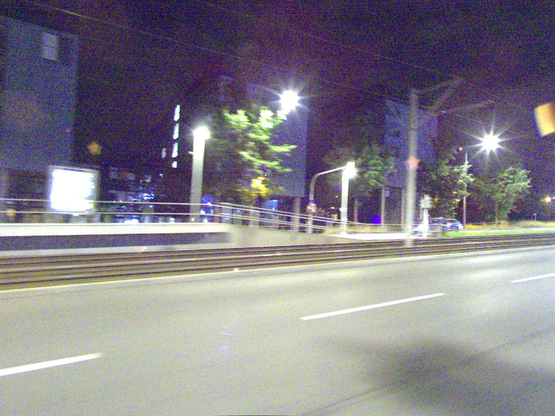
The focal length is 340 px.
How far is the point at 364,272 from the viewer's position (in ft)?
27.1

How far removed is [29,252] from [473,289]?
43.8ft

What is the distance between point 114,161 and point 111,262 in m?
47.6

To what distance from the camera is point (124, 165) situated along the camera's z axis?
2026 inches

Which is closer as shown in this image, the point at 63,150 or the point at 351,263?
the point at 351,263

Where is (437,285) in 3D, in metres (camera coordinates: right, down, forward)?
(3.25, 1.52, 7.14)

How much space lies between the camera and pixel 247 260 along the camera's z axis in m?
10.5

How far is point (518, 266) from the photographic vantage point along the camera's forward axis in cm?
992

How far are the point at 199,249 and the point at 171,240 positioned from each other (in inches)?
64.9

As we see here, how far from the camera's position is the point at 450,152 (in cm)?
4753

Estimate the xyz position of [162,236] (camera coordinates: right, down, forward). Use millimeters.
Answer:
(-4859, 1176, 14119)

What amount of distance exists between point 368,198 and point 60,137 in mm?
47608

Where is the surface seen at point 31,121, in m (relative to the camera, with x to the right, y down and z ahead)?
(-24.61, -8.28, 32.86)

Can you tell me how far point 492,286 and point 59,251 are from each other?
43.4ft

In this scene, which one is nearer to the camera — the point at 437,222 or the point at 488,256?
the point at 488,256

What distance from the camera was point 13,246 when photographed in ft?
37.0

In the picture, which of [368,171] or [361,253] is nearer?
[361,253]

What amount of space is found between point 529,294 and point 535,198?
91229 millimetres

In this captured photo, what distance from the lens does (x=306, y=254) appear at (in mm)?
11992

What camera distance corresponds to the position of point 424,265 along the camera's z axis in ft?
31.8

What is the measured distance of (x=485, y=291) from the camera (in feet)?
22.2

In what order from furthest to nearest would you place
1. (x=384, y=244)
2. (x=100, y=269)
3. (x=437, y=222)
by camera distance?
1. (x=437, y=222)
2. (x=384, y=244)
3. (x=100, y=269)

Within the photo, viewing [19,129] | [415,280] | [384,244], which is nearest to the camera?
[415,280]
